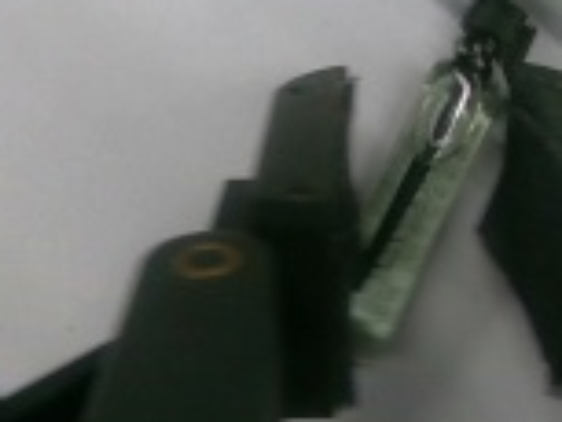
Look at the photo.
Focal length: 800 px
Guess how far the black cap located at (497, 27) is from the lens. Answer in metres. Digits only. Answer: 0.102
camera to the point at (475, 365) distance pls
Answer in metres. Digits only. Answer: 0.106
Tell me the distance between the camera and the point at (141, 339). Answer in metres. Digits only. Answer: 0.066
